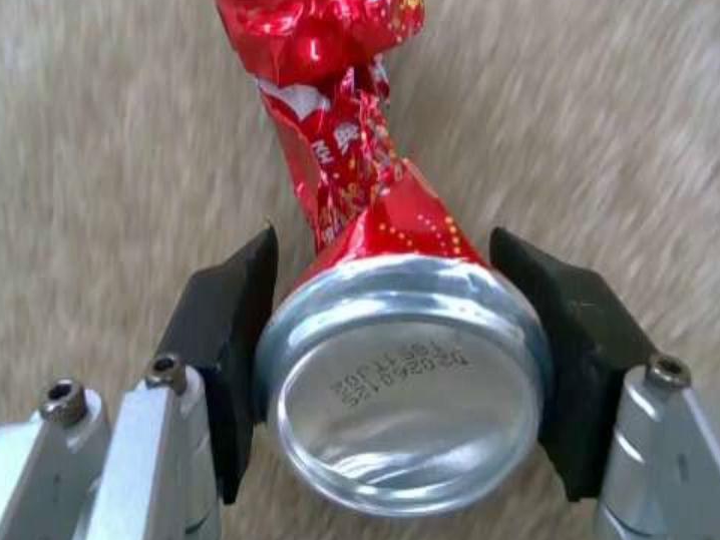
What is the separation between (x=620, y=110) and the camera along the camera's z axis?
0.492 feet

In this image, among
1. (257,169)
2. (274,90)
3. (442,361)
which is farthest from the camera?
(257,169)

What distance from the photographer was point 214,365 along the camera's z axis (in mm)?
85

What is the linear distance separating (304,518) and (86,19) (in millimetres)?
151

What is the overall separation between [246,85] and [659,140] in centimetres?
12.9

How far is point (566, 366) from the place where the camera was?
0.10 m

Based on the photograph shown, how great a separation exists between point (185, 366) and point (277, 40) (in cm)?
6.1

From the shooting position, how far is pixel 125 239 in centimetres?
14.7

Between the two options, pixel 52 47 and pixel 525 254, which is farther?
pixel 52 47

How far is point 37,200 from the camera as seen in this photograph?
0.15 m

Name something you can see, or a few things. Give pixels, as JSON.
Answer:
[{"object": "crushed can", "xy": [362, 210]}]

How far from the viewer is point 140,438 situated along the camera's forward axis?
0.07 metres

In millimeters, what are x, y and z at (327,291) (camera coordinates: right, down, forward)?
(-6, 3, 92)

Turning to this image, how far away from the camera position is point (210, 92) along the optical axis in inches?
6.31

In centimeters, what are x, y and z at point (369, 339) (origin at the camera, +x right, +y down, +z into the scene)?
(0.2, 1.0, 9.1)

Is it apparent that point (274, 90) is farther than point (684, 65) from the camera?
No

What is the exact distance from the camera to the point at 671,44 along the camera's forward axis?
0.16 m

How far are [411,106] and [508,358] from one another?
81 mm
